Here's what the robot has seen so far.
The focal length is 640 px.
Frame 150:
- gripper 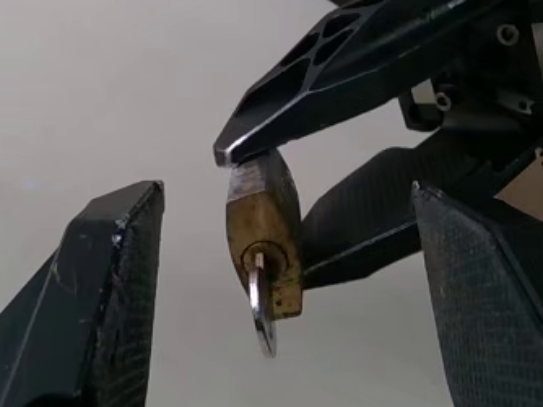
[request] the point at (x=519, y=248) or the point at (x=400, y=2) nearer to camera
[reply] point at (x=519, y=248)
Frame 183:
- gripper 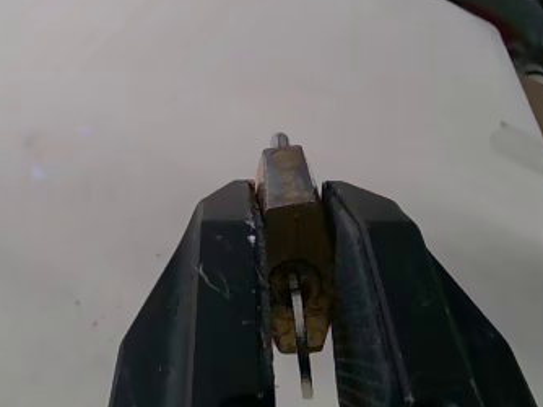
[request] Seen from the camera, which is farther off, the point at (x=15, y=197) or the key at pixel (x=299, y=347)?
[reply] point at (x=15, y=197)
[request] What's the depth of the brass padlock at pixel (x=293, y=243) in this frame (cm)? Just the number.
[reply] 9.0
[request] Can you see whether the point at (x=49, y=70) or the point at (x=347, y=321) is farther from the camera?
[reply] point at (x=49, y=70)
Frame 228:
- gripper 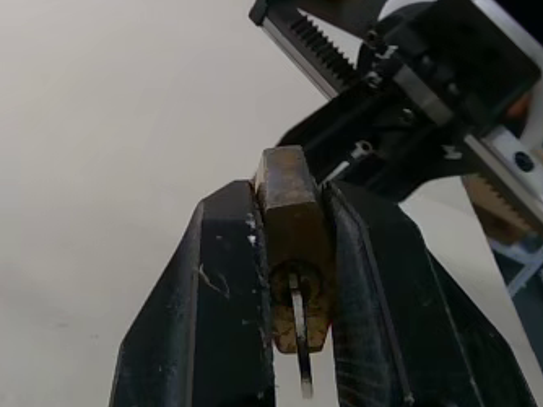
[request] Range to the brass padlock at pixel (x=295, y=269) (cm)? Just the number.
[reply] 9.1
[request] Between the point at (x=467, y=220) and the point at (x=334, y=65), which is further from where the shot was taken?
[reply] point at (x=467, y=220)
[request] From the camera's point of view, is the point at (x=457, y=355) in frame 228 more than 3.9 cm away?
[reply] Yes
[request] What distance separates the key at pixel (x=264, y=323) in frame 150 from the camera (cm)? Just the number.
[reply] 11.4
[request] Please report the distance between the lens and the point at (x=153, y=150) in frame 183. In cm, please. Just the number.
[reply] 27.1
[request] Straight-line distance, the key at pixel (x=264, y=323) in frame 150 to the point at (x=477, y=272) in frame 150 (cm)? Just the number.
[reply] 4.5
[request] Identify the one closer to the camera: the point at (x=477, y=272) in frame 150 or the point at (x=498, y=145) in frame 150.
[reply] point at (x=477, y=272) in frame 150
